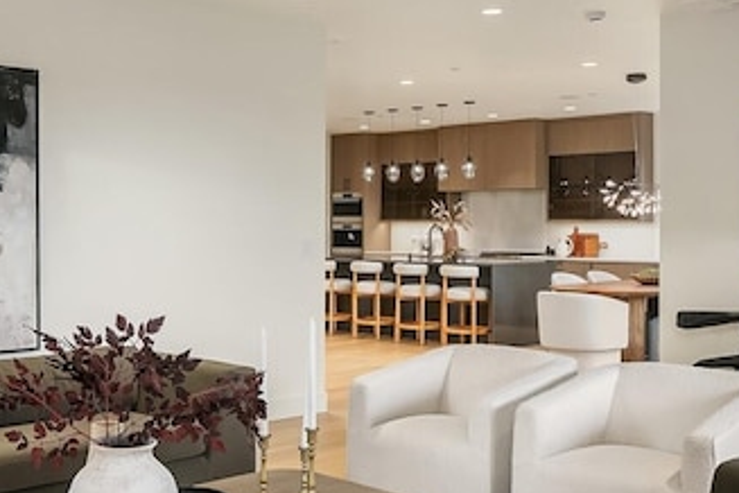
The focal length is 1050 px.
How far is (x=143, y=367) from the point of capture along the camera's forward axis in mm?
2575

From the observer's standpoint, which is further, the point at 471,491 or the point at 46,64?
the point at 46,64

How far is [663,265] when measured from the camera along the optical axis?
681cm

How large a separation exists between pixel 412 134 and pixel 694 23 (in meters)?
7.83

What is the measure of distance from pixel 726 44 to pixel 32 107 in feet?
13.3

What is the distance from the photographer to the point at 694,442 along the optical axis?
353 cm

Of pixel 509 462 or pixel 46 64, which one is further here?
pixel 46 64

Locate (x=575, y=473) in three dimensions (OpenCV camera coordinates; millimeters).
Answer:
(747, 832, 3892)

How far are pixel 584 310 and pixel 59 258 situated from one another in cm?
376

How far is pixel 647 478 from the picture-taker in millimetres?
3735

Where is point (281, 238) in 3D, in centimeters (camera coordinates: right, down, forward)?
(-56, -5, 669)

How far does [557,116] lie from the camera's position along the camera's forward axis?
12945 millimetres

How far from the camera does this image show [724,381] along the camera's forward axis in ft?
13.4

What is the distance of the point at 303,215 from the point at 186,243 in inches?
41.1

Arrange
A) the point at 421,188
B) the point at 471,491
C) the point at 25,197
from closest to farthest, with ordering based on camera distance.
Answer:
the point at 471,491
the point at 25,197
the point at 421,188

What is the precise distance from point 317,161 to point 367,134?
26.3ft

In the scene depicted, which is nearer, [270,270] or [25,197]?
[25,197]

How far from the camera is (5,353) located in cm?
502

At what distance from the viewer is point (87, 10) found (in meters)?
5.53

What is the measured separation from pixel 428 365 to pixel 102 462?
251 centimetres

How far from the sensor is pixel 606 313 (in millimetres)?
7464

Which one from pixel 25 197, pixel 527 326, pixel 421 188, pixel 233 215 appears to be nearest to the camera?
pixel 25 197

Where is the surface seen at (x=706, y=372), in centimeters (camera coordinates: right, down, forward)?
(128, 49, 416)
